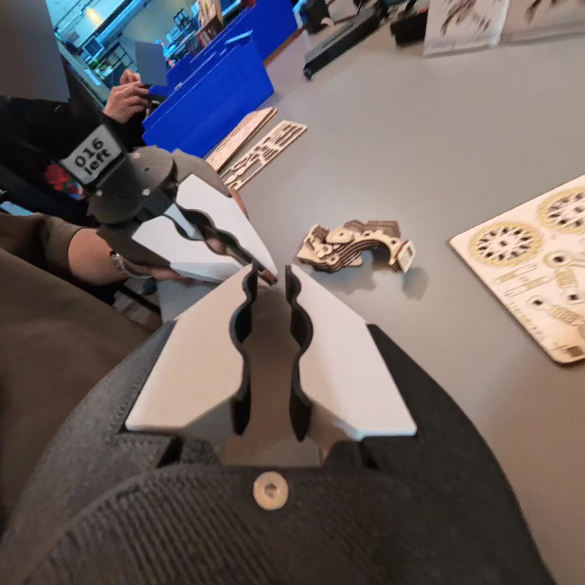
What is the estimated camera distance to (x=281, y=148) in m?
0.41

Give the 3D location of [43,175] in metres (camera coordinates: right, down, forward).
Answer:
(-0.789, -0.372, 0.857)

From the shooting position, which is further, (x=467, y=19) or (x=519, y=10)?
(x=467, y=19)

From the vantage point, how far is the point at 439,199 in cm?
22.0

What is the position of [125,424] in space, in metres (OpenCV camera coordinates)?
(-0.037, 0.029, 0.062)

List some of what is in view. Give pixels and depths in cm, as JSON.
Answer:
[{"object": "partly built wooden model", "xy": [353, 245], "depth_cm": 21.3}, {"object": "laser-cut wooden parts sheet", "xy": [554, 263], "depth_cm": 15.6}]

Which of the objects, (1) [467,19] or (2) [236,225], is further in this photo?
(1) [467,19]

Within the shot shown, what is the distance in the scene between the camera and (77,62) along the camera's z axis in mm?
4254

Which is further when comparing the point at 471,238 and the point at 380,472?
the point at 471,238

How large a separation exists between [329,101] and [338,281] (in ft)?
1.11

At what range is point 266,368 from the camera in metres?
0.21

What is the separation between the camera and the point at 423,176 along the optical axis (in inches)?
9.51

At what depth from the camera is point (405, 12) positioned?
446 mm

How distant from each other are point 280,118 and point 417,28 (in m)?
0.22

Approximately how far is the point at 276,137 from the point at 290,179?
13.8 cm

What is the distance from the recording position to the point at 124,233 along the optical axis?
192 millimetres

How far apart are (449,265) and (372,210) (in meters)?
0.09

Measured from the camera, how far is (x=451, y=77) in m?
0.30
